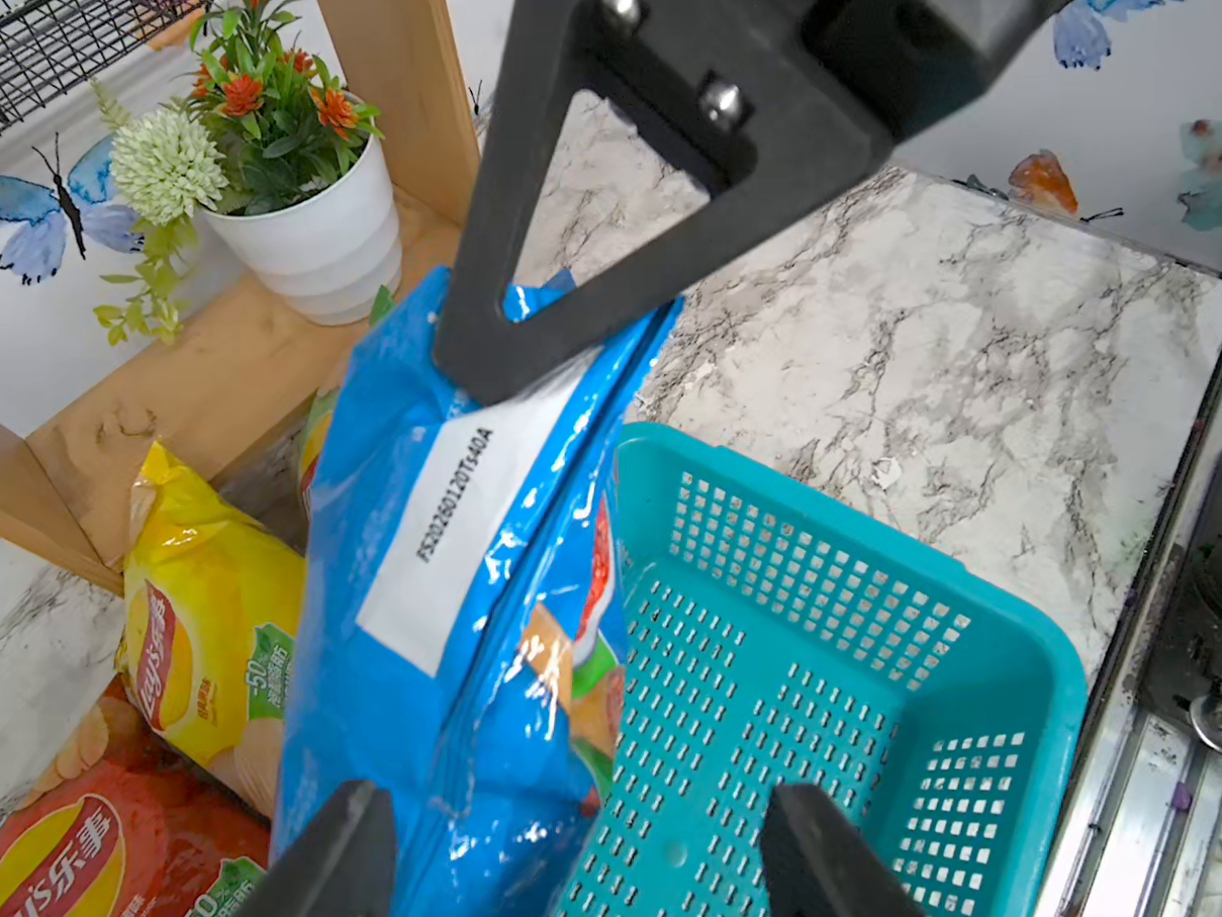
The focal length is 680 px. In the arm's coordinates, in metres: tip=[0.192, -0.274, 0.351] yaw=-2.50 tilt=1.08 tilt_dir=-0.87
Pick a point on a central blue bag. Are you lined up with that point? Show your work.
Central blue bag: at (459, 653)
Where the gripper would land if lowered straight down: (588, 833)
Error right in the image ≈ -0.018 m
Error up in the image ≈ 0.021 m
Image right, in the arm's axes = (cos(yaw), sin(yaw)) = (cos(-2.50), sin(-2.50)) = (-0.801, -0.598)
Image up, in the arm's axes = (-sin(yaw), cos(yaw)) = (0.598, -0.801)
Move = error right · image right + error up · image up = -0.018 · (-0.801, -0.598) + 0.021 · (0.598, -0.801) = (0.027, -0.006) m
New position = tip + move = (0.192, -0.274) + (0.027, -0.006) = (0.219, -0.280) m
Length of the move = √(0.027² + (-0.006)²) = 0.028 m
Lined up (within 0.02 m)? 0.028 ≥ 0.02, so no
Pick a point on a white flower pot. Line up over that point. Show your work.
White flower pot: at (317, 249)
Where the gripper would land if lowered straight down: (588, 833)
Error right in the image ≈ -0.187 m
Error up in the image ≈ 0.331 m
Image right, in the arm's axes = (cos(yaw), sin(yaw)) = (cos(-2.50), sin(-2.50)) = (-0.801, -0.598)
Image up, in the arm's axes = (-sin(yaw), cos(yaw)) = (0.598, -0.801)
Move = error right · image right + error up · image up = -0.187 · (-0.801, -0.598) + 0.331 · (0.598, -0.801) = (0.348, -0.153) m
New position = tip + move = (0.192, -0.274) + (0.348, -0.153) = (0.540, -0.427) m
Length of the move = √(0.348² + (-0.153)²) = 0.380 m
Lined up before moving (within 0.02 m)? 0.380 ≥ 0.02, so no
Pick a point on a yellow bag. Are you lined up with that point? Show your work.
Yellow bag: at (210, 573)
Where the gripper would land if lowered straight down: (588, 833)
Error right in the image ≈ -0.224 m
Error up in the image ≈ 0.140 m
Image right, in the arm's axes = (cos(yaw), sin(yaw)) = (cos(-2.50), sin(-2.50)) = (-0.801, -0.598)
Image up, in the arm's axes = (-sin(yaw), cos(yaw)) = (0.598, -0.801)
Move = error right · image right + error up · image up = -0.224 · (-0.801, -0.598) + 0.140 · (0.598, -0.801) = (0.263, 0.022) m
New position = tip + move = (0.192, -0.274) + (0.263, 0.022) = (0.455, -0.252) m
Length of the move = √(0.263² + 0.022²) = 0.264 m
Lined up (within 0.02 m)? 0.264 ≥ 0.02, so no
